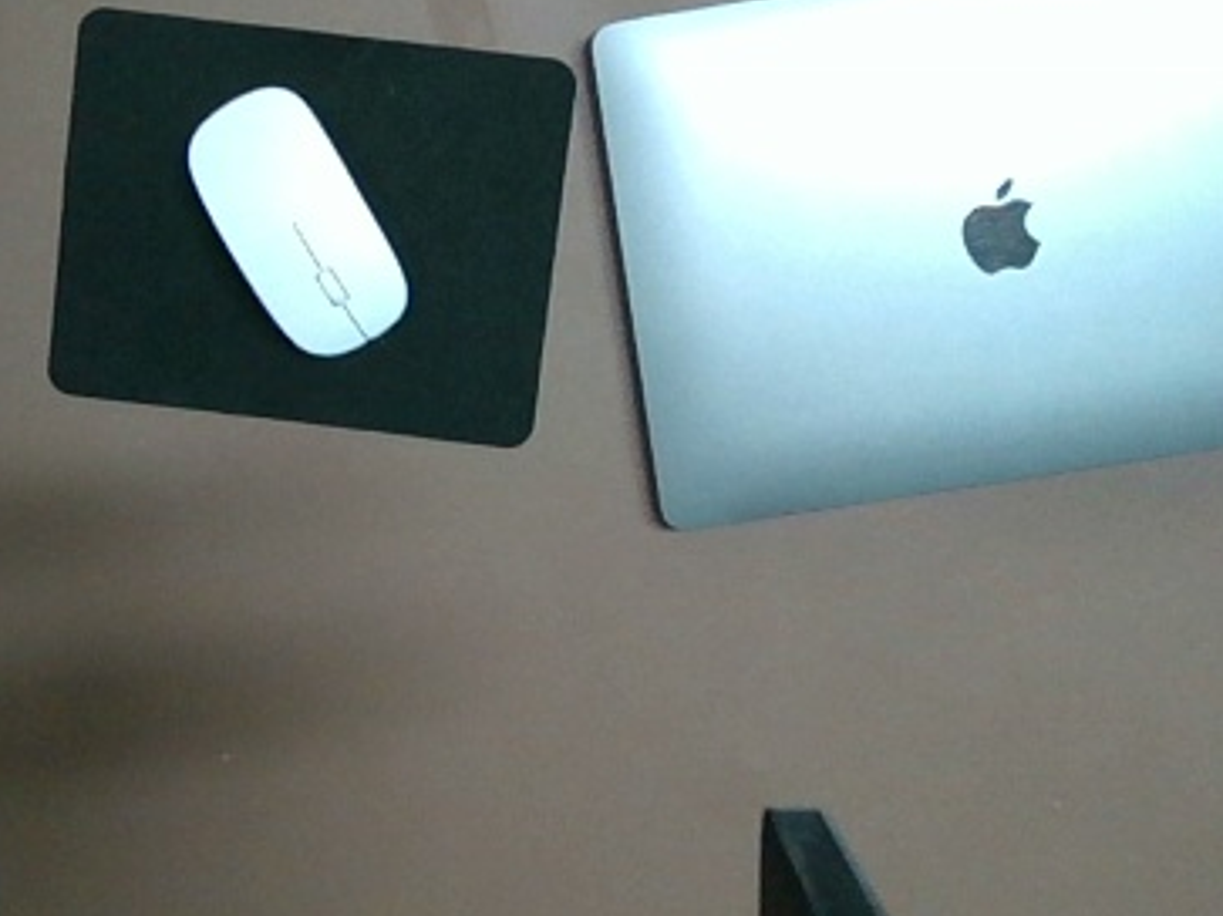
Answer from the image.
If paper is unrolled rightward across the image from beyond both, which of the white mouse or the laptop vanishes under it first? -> The white mouse
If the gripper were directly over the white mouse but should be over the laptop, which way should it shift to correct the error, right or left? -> Right
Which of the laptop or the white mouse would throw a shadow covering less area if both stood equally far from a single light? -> The white mouse
